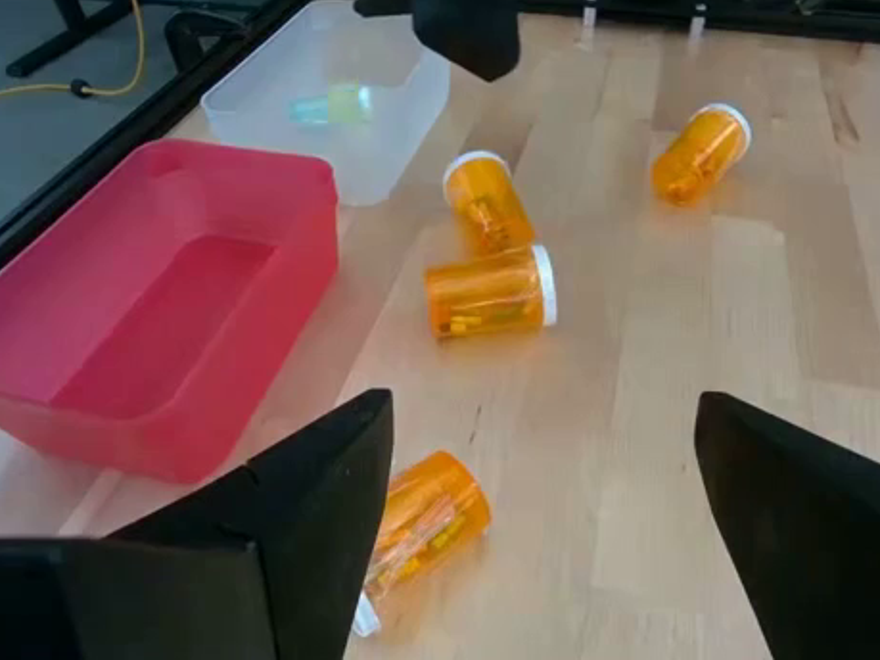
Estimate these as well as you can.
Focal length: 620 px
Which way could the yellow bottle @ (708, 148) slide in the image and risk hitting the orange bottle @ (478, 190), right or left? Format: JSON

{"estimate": "left"}

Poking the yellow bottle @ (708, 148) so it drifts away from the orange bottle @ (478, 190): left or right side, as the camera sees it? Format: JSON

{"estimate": "left"}

